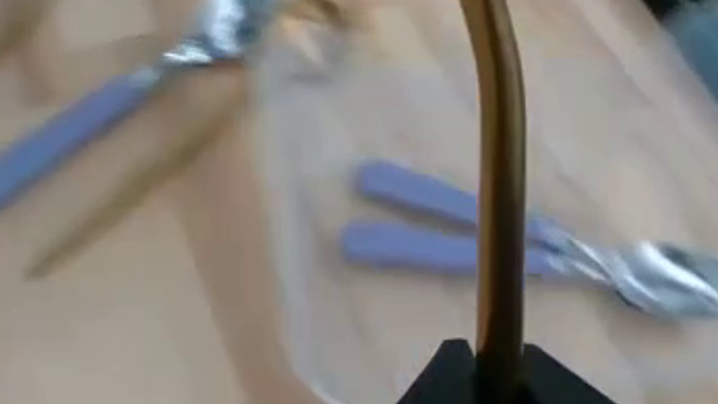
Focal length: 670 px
depth reading for the surface at (x=309, y=241): 280 mm
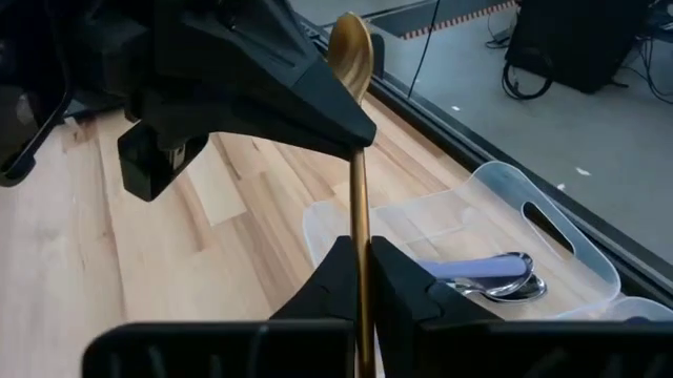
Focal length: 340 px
depth reading for the bowl located at (x=350, y=44): 153 mm
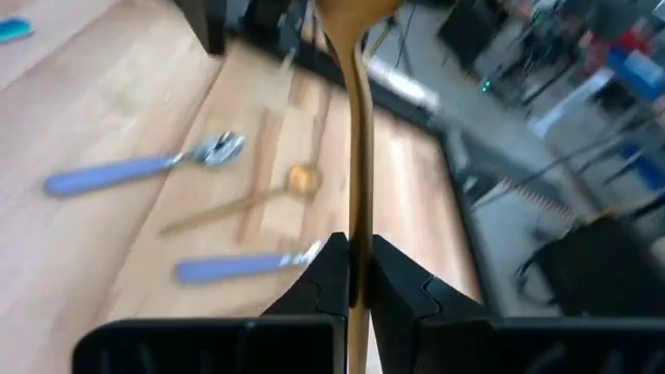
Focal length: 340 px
depth reading for the surface at (x=405, y=54): 3295 mm
